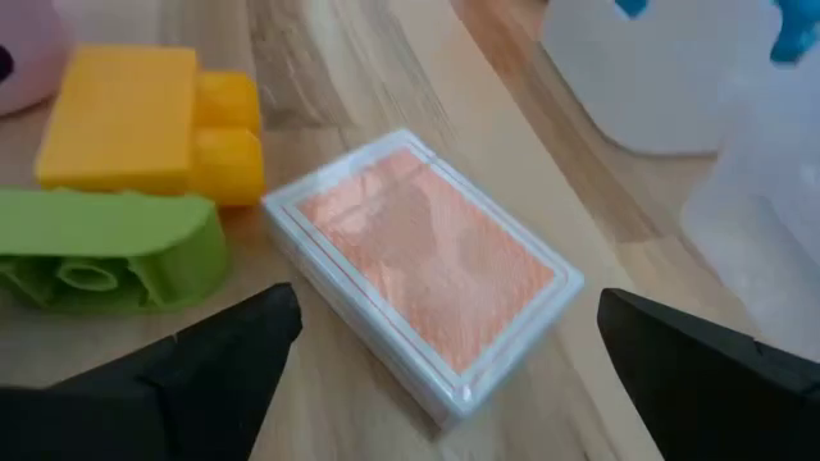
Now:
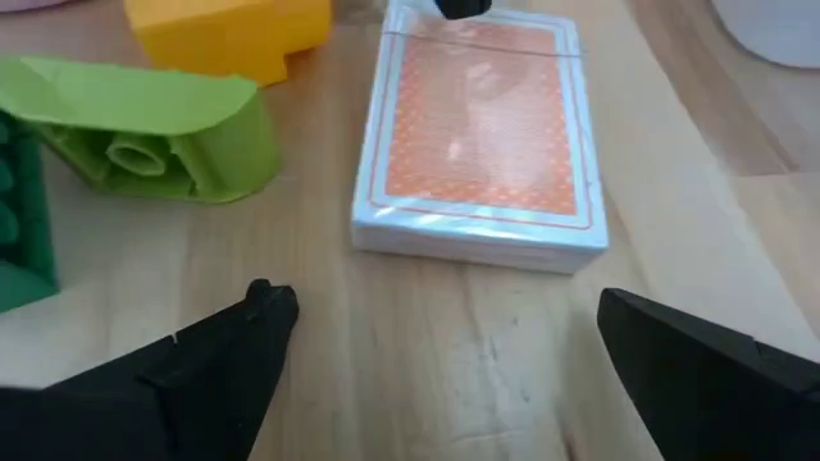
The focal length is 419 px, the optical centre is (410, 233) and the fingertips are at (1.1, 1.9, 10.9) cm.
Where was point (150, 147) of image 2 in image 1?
[102, 265]
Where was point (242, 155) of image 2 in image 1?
[196, 265]
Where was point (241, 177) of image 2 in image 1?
[193, 283]
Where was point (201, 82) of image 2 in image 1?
[158, 204]
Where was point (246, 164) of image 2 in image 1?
[200, 271]
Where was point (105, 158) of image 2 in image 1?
[54, 279]
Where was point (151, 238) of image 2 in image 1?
[101, 351]
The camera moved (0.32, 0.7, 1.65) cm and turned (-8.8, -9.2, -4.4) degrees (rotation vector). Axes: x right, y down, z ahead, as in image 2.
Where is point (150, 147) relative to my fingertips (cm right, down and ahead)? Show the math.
In image 1: (102, 265)
Lens distortion: small
With the camera's turn undone = (102, 265) rotated by (8.8, 9.2, 4.4) degrees = (195, 181)
Disparity in x = 195 − 150 = 45 px
Pixels from centre = 195 − 410 = -215 px
Depth = (focal length × move right − pixels from centre × move ahead) / disparity = (419 × 0.32 − (-215) × 1.65) / 45 = (134.08 − (-354.75)) / 45 = 488.83 / 45 = 10.9 cm
Right of the camera = (x − centre x) × depth / focal length = (150 − 410) × 10.9 / 419 = -6.8 cm
Down from the camera = (y − centre y) × depth / focal length = (147 − 233) × 10.9 / 419 = -2.2 cm
Offset = (right, down, depth) − fingertips = (-6.8, -2.2, 10.9) − (1.1, 1.9, 10.9) = (-7.9, -4.1, 0.0) cm
Between the fingers? no
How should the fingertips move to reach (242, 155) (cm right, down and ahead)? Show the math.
In image 1: (196, 265)
Lens distortion: small
With the camera's turn undone = (196, 265) rotated by (8.8, 9.2, 4.4) degrees = (275, 187)
Disparity in x = 275 − 242 = 33 px
Pixels from centre = 275 − 410 = -135 px
Depth = (focal length × move right − pixels from centre × move ahead) / disparity = (419 × 0.32 − (-135) × 1.65) / 33 = (134.08 − (-222.75)) / 33 = 356.83 / 33 = 10.8 cm
Right of the camera = (x − centre x) × depth / focal length = (242 − 410) × 10.8 / 419 = -4.3 cm
Down from the camera = (y − centre y) × depth / focal length = (155 − 233) × 10.8 / 419 = -2.0 cm
Offset = (right, down, depth) − fingertips = (-4.3, -2.0, 10.8) − (1.1, 1.9, 10.9) = (-5.4, -3.9, -0.1) cm
Between the fingers? no
